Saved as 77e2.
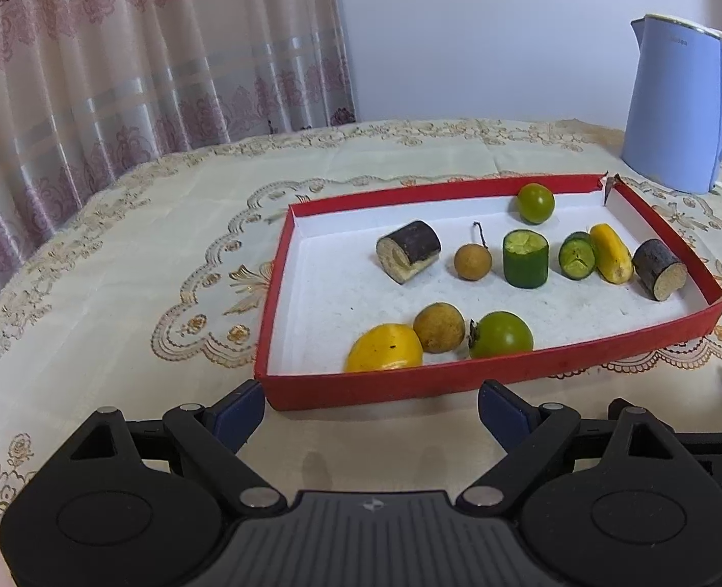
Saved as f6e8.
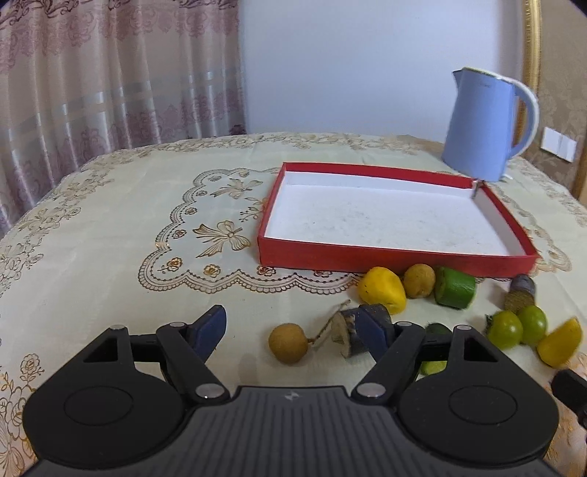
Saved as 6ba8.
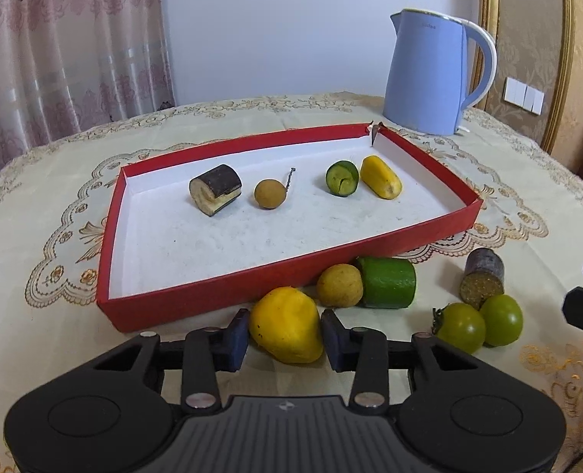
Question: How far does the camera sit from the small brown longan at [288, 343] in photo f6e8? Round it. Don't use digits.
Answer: seven inches

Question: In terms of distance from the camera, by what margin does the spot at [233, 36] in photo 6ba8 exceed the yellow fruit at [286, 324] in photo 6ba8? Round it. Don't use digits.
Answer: thirty-three inches

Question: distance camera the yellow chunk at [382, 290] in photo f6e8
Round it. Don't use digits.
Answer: eight inches

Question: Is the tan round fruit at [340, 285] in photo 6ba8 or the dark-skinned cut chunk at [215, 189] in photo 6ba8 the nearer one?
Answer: the tan round fruit

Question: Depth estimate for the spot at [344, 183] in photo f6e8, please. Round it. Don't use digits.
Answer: fifteen inches

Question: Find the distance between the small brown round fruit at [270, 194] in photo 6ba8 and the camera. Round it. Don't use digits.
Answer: ten inches

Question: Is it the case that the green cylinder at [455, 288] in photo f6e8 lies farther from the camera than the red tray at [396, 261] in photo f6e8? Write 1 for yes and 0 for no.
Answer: 0

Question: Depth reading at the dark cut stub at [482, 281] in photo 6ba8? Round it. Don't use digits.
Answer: seven inches

